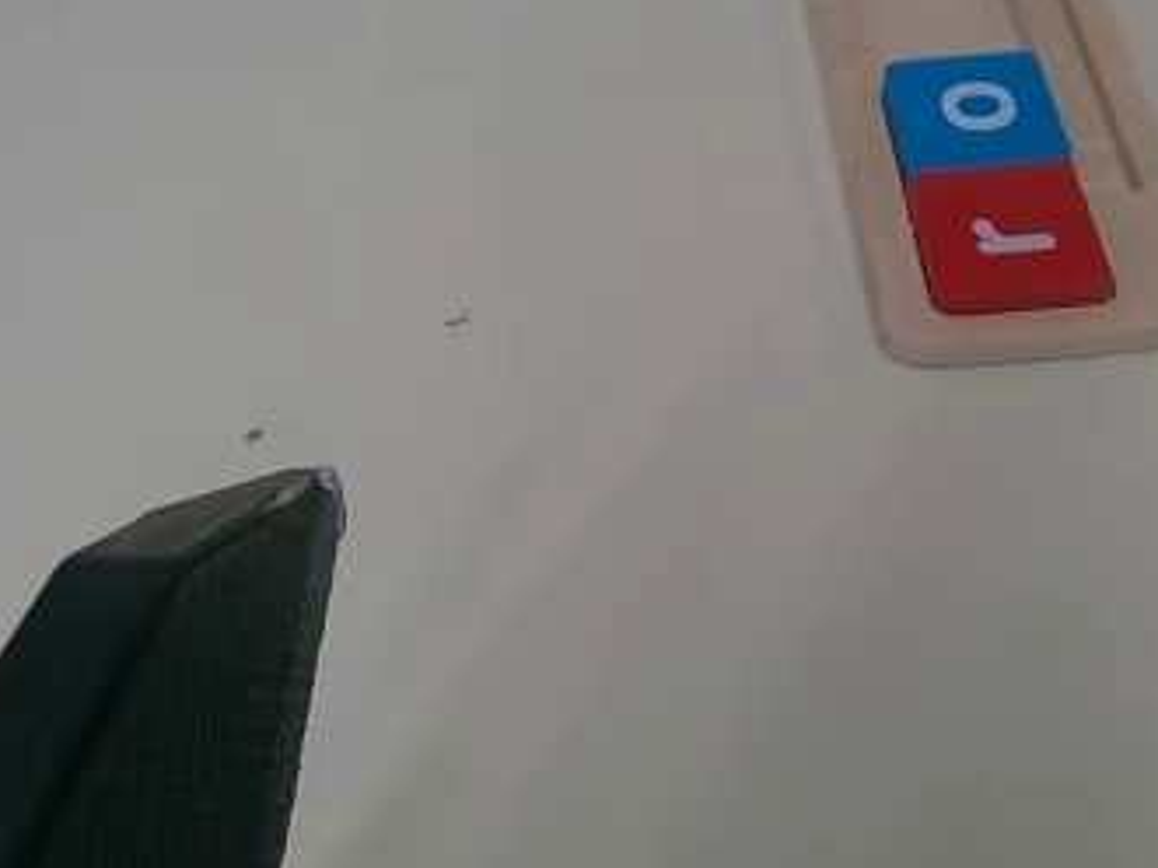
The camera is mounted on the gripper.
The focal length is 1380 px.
How wide is the blue block seen at [963, 113] from the gripper's point of view?
A. 3.2 cm
B. 0.5 cm
C. 0.9 cm
D. 1.7 cm

A. 3.2 cm

Please work out how wide the red block seen at [1002, 236] is.
A. 3.2 cm
B. 5.5 cm

A. 3.2 cm

How far into the scene is the blue block seen at [963, 113], counting from the camera?
A. 26.4 cm
B. 12.3 cm

A. 26.4 cm

How far back from the lens is the red block seen at [1002, 236]?
A. 12.9 cm
B. 24.6 cm

B. 24.6 cm

